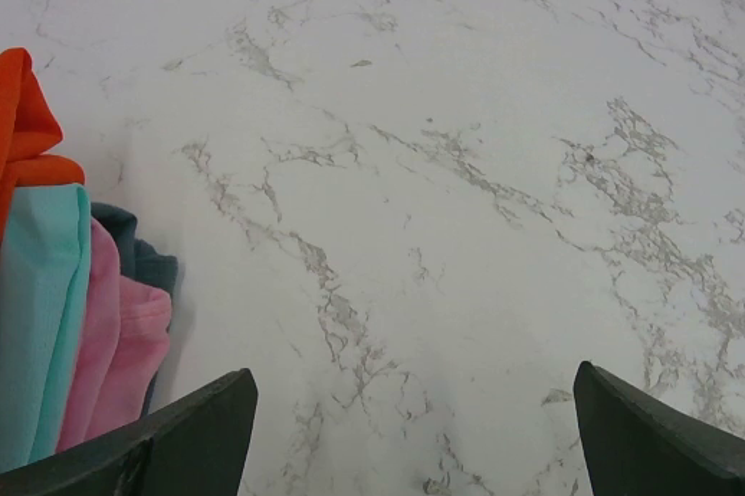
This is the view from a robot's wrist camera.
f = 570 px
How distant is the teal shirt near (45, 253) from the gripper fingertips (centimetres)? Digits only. 12.6
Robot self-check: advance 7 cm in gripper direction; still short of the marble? Yes.
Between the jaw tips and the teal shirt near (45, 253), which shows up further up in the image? The teal shirt near (45, 253).
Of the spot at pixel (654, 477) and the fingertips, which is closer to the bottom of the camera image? The spot at pixel (654, 477).
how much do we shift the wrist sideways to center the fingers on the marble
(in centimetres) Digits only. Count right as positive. +1.0
